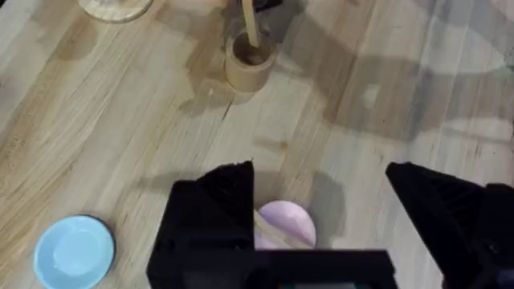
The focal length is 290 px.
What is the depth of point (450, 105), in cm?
41.1
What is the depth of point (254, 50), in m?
0.359
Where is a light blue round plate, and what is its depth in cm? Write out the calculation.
Location: (74, 250)
Edge pixels: (34, 252), (115, 252)
Apparent size = 115 - 34 = 81 px
Real size ≈ 8.1 cm
Depth = focal length · real size / apparent size = 290 · 8.1 / 81 = 29.0 cm
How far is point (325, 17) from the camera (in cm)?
41.9
